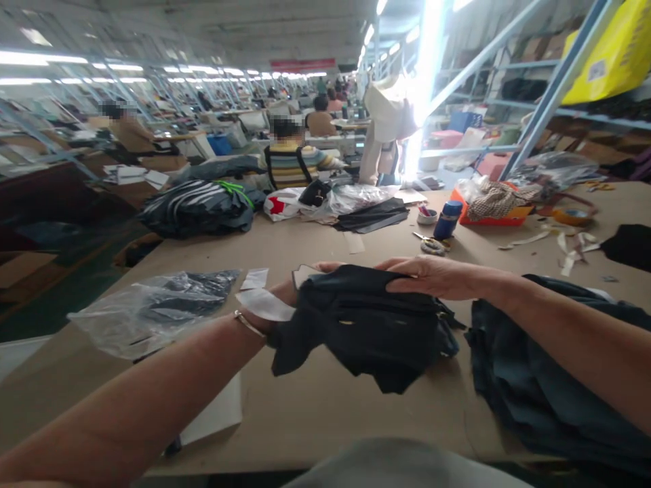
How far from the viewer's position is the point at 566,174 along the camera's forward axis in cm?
87.6

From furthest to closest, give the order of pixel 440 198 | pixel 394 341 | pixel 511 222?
1. pixel 440 198
2. pixel 511 222
3. pixel 394 341

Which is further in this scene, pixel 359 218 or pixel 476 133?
pixel 476 133

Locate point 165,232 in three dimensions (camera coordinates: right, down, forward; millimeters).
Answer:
(-645, -62, 1016)

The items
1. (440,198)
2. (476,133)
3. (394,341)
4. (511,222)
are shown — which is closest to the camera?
(394,341)

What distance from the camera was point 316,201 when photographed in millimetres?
1035

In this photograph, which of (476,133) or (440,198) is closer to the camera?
(440,198)

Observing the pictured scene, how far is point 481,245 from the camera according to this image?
2.401ft

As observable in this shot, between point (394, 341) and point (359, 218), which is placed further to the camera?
point (359, 218)

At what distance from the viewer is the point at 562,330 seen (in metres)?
0.151

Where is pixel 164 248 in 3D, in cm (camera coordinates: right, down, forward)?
(-66.5, 2.8, 104.1)

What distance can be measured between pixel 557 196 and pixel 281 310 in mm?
1546

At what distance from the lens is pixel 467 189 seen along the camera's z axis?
825mm

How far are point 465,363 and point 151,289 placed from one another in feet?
2.663

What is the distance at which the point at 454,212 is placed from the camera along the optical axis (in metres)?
0.692

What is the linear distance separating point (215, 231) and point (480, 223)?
114.0 centimetres

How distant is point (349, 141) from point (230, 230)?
1.410 meters

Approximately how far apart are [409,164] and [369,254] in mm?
758

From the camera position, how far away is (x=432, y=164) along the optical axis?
1.499m

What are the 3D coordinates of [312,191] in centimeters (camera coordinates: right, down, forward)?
(-4.9, -31.9, 100.0)

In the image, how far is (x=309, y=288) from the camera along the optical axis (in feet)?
0.604

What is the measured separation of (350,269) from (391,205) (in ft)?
3.007

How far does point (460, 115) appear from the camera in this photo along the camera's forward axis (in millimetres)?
1730
